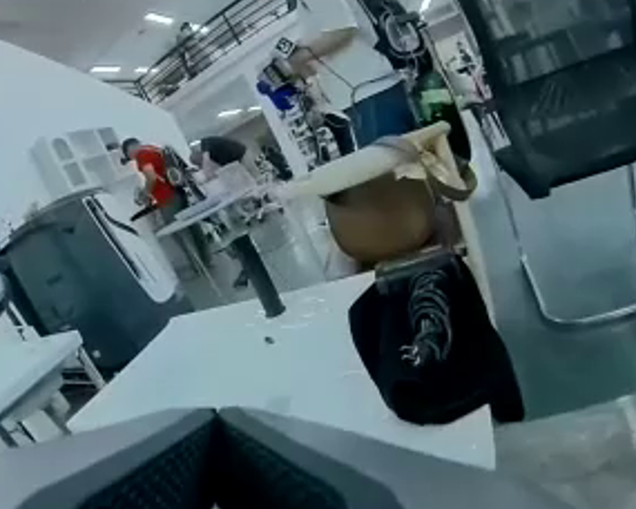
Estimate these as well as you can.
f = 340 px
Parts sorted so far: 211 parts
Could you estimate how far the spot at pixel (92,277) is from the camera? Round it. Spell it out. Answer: One hundred forty-four centimetres.
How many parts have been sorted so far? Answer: So far, 211 parts have been sorted.
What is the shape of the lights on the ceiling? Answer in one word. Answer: Rectangular
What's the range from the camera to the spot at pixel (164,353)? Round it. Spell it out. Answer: Seventy-one centimetres.
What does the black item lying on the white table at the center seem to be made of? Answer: Fabric, or something like it
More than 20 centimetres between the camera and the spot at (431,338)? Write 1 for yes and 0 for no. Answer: 1
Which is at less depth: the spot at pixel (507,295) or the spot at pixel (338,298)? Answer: The spot at pixel (338,298).
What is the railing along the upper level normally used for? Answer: It is used to keep people from falling off the edge.
